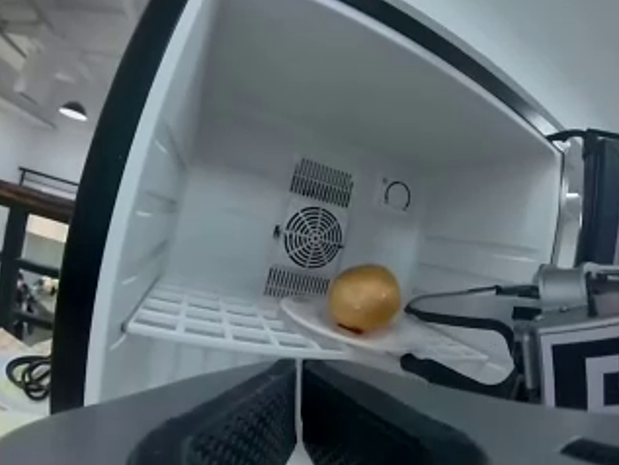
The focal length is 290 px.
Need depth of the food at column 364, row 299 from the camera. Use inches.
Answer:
10.1 in
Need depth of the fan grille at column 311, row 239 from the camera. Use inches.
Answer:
15.3 in
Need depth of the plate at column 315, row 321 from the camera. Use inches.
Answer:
10.5 in
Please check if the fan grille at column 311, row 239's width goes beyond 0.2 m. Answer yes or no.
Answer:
No
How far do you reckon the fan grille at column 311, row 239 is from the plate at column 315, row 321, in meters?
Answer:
0.139 m
